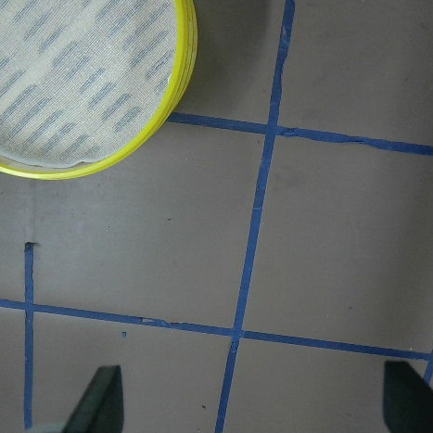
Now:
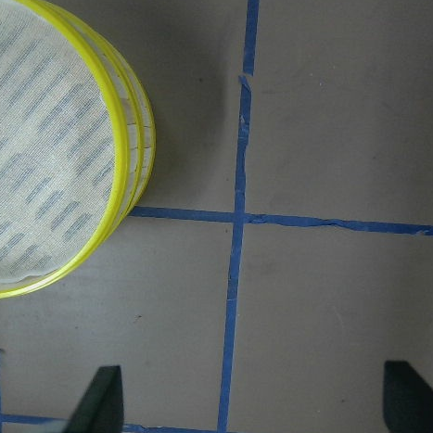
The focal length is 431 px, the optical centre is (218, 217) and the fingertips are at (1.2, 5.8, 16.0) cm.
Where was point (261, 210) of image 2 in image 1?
[293, 123]
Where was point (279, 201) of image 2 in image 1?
[311, 116]
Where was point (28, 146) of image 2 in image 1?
[85, 35]
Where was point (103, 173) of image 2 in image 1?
[156, 67]
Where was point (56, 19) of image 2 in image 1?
out of view
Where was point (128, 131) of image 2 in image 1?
[188, 24]
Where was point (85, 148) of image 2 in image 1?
[141, 40]
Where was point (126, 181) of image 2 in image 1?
[181, 74]
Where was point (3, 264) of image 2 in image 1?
[54, 151]
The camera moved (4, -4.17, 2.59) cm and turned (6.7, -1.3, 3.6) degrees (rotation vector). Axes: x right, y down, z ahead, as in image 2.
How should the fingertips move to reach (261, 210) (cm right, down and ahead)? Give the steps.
In image 1: (293, 123)
Lens distortion: small
Corrected for the turn = (293, 123) rotated by (-6.7, 1.3, -3.6) degrees = (297, 170)
Parallax in y = 170 - 210 = -40 px
Pixels from centre = 170 - 217 = -47 px
Depth = (focal length * move down - pixels from centre * move ahead) / parallax = (431 * (-4.17) - (-47) * 2.59) / (-40) = (-1797.27 - (-121.73)) / (-40) = -1675.54 / (-40) = 41.9 cm
Right of the camera = (x - centre x) * depth / focal length = (261 - 218) * 41.9 / 431 = 4.2 cm
Down from the camera = (y - centre y) * depth / focal length = (210 - 217) * 41.9 / 431 = -0.7 cm
From the fingertips = (right, down, depth) - fingertips = (4.2, -0.7, 41.9) - (1.2, 5.8, 16.0) = (3.0, -6.5, 25.9) cm
Between the fingers? no
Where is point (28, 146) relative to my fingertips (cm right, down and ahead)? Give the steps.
In image 1: (85, 35)
Lens distortion: small
Corrected for the turn = (85, 35) rotated by (-6.7, 1.3, -3.6) degrees = (92, 101)
Parallax in x = 92 - 28 = 64 px
Pixels from centre = 92 - 218 = -126 px
Depth = (focal length * move right - pixels from centre * move ahead) / parallax = (431 * 4 - (-126) * 2.59) / 64 = (1724 - (-326.34)) / 64 = 2050.34 / 64 = 32.0 cm
Right of the camera = (x - centre x) * depth / focal length = (28 - 218) * 32.0 / 431 = -14.1 cm
Down from the camera = (y - centre y) * depth / focal length = (146 - 217) * 32.0 / 431 = -5.3 cm
From the fingertips = (right, down, depth) - fingertips = (-14.1, -5.3, 32.0) - (1.2, 5.8, 16.0) = (-15.3, -11.1, 16.0) cm
Between the fingers? no
